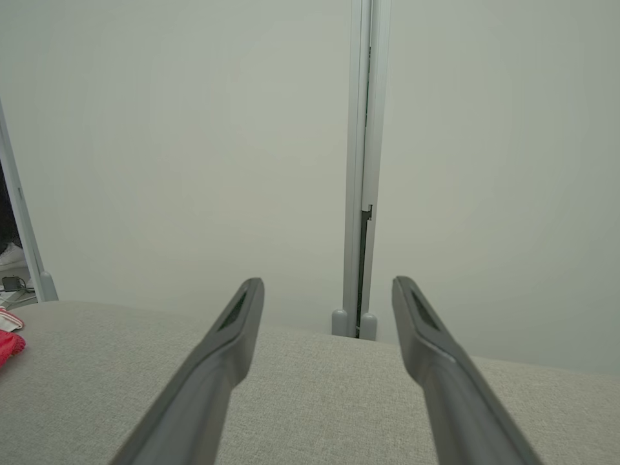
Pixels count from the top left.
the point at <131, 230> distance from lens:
88.7 centimetres
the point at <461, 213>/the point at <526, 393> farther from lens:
the point at <461, 213>
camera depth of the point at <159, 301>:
92.3 centimetres
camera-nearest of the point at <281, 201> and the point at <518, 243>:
the point at <518, 243>
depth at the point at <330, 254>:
74.3 centimetres
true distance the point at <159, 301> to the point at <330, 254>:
53.6 centimetres
